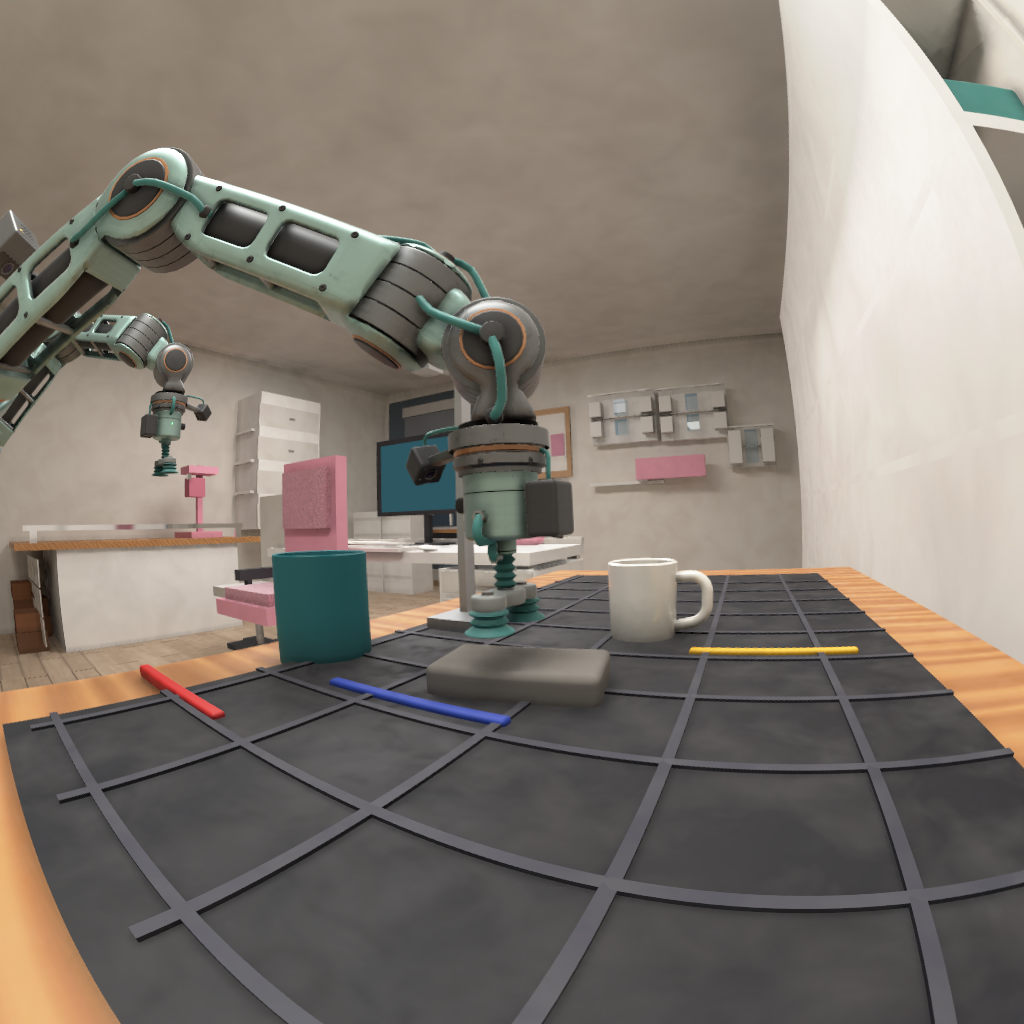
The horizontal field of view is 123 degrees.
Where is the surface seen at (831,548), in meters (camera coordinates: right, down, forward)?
(1.529, 0.175, 1.935)

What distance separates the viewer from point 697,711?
0.255 meters

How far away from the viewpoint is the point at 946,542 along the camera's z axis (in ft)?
2.204

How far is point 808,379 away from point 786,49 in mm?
1783

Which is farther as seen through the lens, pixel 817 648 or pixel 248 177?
pixel 248 177

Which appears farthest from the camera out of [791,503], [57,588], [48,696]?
[791,503]

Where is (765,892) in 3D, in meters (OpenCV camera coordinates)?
(0.078, 0.117, 0.100)

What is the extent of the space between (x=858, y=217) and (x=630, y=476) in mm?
4775

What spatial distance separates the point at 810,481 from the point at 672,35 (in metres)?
2.556

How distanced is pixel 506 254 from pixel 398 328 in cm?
363.3

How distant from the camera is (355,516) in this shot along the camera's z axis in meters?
6.507

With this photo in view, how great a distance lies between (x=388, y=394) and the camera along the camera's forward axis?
24.103ft

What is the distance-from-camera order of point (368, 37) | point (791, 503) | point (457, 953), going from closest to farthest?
point (457, 953)
point (368, 37)
point (791, 503)

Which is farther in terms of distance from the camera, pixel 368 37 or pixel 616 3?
pixel 368 37

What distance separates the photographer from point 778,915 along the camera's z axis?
0.289 ft

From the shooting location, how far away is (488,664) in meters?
0.313

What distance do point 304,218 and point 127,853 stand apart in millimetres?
380

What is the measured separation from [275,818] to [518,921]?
10.7 centimetres

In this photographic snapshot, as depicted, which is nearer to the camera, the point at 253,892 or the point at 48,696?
the point at 253,892

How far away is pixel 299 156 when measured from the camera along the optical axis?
2.004m

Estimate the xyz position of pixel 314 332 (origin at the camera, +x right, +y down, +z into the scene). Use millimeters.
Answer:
(-2130, -1936, 4616)

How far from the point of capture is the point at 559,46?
55.37 inches

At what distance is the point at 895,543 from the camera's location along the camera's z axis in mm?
1002
